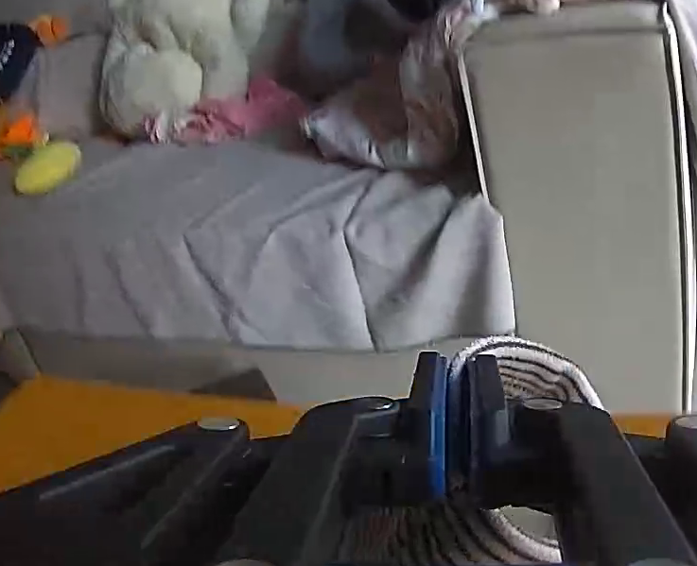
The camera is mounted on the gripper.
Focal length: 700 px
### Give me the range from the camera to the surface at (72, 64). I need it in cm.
184.3

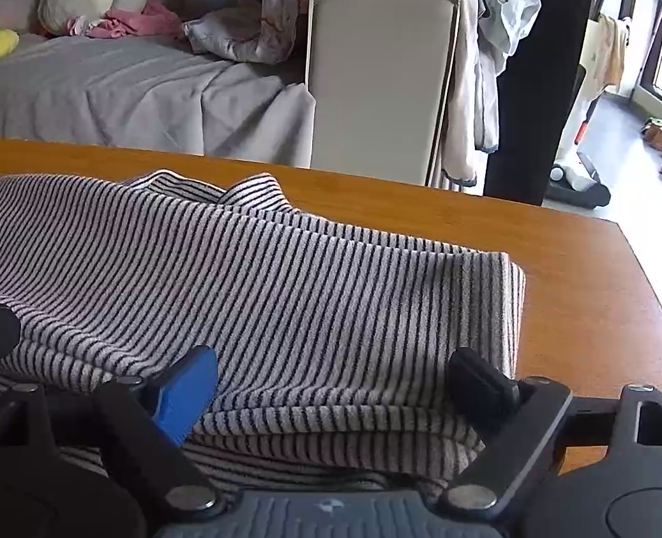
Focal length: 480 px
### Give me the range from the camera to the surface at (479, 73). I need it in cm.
90.9

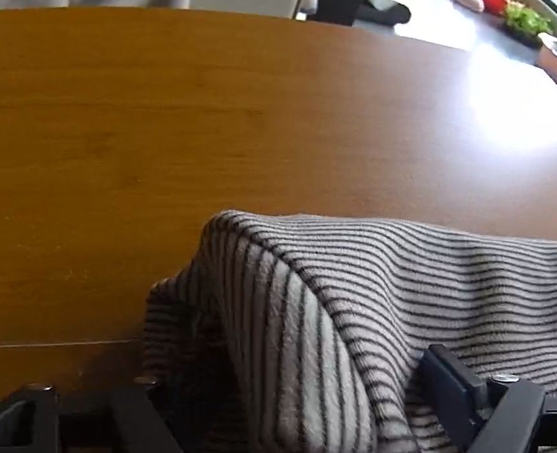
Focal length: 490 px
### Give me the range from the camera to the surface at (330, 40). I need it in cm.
36.3

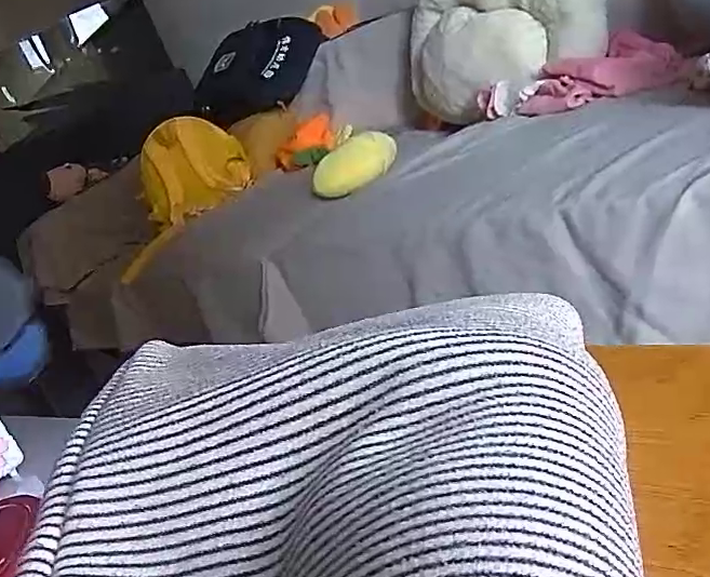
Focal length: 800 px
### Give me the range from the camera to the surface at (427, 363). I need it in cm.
16.2

